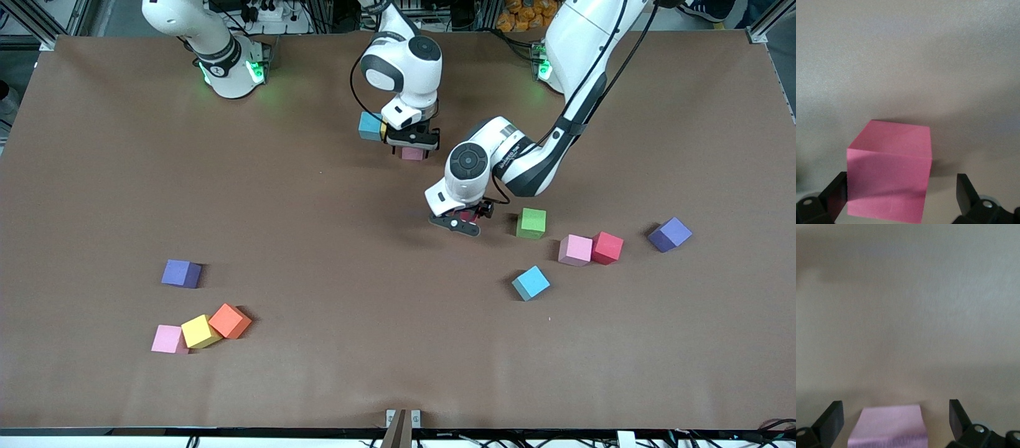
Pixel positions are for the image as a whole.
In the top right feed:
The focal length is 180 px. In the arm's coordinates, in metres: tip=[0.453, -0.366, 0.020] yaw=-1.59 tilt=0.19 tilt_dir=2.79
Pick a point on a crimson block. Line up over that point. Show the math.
Crimson block: at (889, 171)
Spot straight below the gripper: (903, 182)
Error right in the image ≈ -0.006 m
Error up in the image ≈ 0.031 m
Image right, in the arm's axes = (cos(yaw), sin(yaw)) = (cos(-1.59), sin(-1.59)) = (-0.019, -1.000)
Image up, in the arm's axes = (-sin(yaw), cos(yaw)) = (1.000, -0.019)
Move = error right × image right + error up × image up = -0.006 × (-0.019, -1.000) + 0.031 × (1.000, -0.019) = (0.031, 0.005) m
Target = tip + move = (0.453, -0.366) + (0.031, 0.005) = (0.484, -0.361) m
Length of the move = √(0.031² + 0.005²) = 0.031 m
Already lined up (within 0.02 m)? 0.031 ≥ 0.02, so no
